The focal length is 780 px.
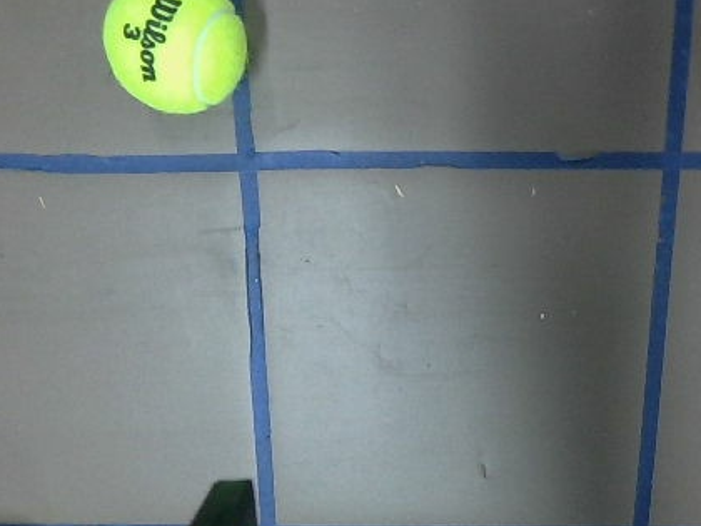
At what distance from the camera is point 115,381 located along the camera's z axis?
485mm

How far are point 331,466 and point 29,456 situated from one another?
0.188m

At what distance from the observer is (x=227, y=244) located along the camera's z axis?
0.458 meters

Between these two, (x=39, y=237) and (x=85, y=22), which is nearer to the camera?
(x=85, y=22)

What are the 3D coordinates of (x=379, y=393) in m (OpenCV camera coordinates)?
(0.018, 0.079, 0.472)

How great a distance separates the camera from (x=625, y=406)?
18.09 inches

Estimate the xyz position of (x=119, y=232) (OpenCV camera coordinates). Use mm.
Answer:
(-131, -17, 463)

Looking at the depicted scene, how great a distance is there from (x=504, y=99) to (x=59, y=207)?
25.7cm

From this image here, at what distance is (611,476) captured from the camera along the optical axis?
0.471 metres

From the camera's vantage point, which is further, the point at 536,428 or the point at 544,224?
the point at 536,428

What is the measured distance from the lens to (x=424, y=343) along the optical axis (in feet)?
1.515

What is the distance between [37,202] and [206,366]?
13.2 cm

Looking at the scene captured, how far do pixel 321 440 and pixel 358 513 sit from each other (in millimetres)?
56

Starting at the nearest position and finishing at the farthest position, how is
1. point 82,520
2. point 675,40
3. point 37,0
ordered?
point 675,40 < point 37,0 < point 82,520

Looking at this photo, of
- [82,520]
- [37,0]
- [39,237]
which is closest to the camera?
[37,0]

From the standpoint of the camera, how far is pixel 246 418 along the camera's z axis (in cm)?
48.4

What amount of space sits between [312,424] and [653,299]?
8.60 inches

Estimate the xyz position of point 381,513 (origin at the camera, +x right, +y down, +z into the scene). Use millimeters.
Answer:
(19, 160, 492)

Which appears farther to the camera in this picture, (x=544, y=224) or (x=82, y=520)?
(x=82, y=520)

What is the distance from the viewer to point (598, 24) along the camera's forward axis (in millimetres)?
411

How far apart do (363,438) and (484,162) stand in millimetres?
183

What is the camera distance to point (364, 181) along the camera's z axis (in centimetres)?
44.2

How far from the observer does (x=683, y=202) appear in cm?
42.8
